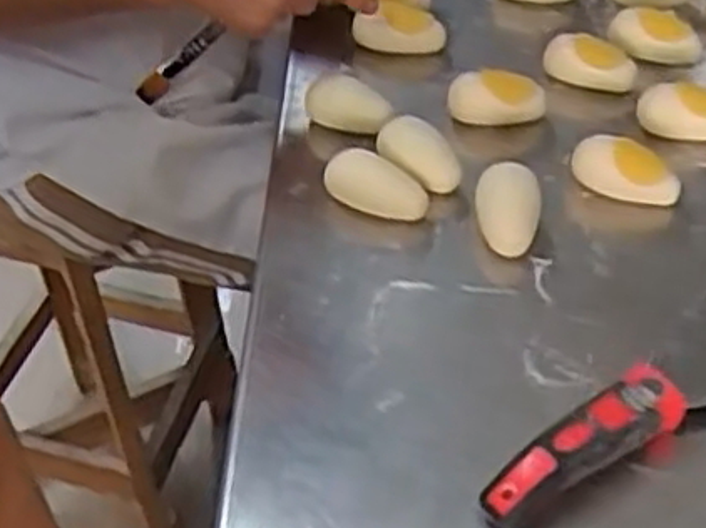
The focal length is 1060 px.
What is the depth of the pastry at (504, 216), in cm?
67.9
